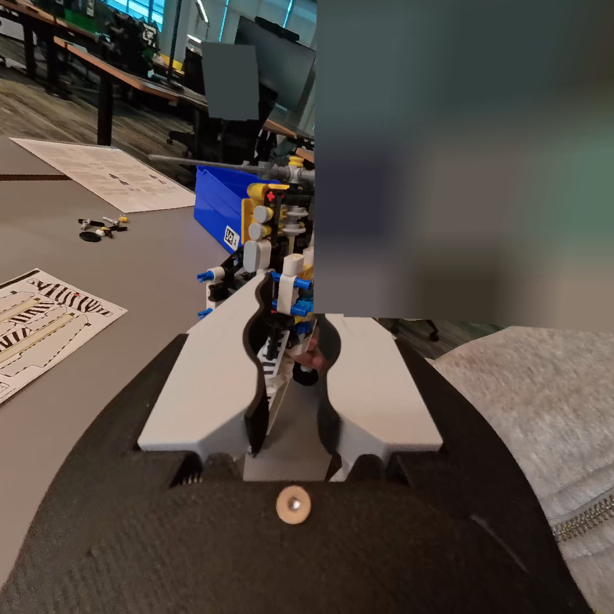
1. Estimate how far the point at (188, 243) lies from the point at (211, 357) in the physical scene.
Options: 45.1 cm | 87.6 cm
45.1 cm
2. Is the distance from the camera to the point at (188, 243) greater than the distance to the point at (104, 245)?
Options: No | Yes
Yes
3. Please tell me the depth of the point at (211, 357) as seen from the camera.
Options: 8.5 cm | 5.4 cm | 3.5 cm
8.5 cm
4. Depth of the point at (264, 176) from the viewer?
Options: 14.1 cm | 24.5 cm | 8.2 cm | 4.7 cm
14.1 cm
